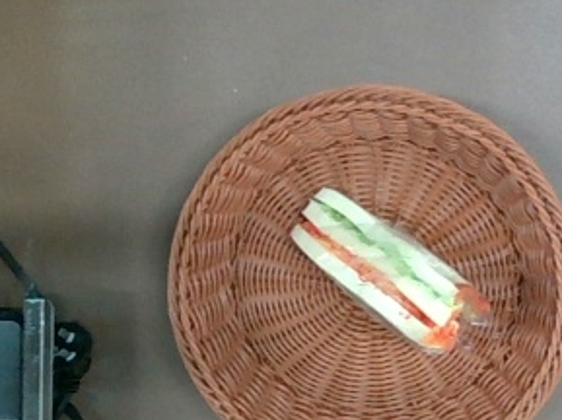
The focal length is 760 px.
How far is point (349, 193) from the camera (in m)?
0.561
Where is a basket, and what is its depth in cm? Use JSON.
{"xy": [236, 362], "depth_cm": 58.0}
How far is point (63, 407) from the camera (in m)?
0.617
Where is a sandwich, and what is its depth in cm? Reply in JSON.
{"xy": [384, 267], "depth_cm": 48.8}
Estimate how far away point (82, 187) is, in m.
0.592
